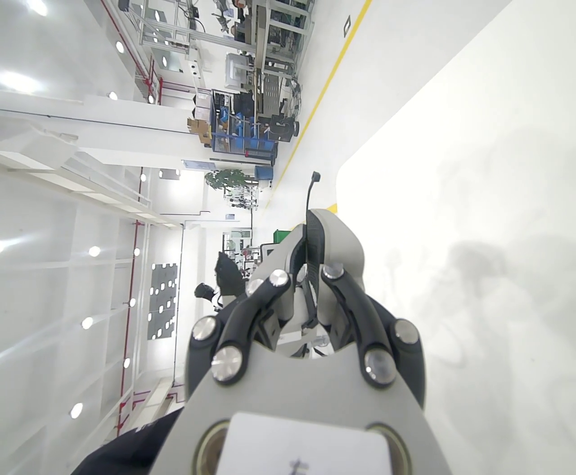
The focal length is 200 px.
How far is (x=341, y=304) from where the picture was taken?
7.9 centimetres

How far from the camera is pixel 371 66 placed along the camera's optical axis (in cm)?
157.5

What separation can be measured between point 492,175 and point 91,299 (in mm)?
7069

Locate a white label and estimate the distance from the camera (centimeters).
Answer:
[309, 445], 4.5 centimeters

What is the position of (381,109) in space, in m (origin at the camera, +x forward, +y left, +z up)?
(1.463, -0.560, 0.825)

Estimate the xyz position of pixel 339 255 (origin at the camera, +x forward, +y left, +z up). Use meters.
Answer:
(0.095, -0.016, -0.016)

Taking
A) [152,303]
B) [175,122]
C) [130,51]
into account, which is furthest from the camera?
[152,303]

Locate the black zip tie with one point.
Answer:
(316,177)

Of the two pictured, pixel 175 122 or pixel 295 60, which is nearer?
pixel 295 60

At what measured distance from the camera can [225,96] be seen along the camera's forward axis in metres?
4.14

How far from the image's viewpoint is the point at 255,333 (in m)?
0.07

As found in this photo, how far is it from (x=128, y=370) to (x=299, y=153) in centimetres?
746.3

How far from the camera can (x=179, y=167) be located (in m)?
4.90

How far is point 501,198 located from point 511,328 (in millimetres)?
134

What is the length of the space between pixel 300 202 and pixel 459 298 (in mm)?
2983

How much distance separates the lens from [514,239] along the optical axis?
0.21 m

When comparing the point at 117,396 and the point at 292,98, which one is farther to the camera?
the point at 117,396

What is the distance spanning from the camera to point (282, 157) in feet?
14.61

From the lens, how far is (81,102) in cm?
390.0
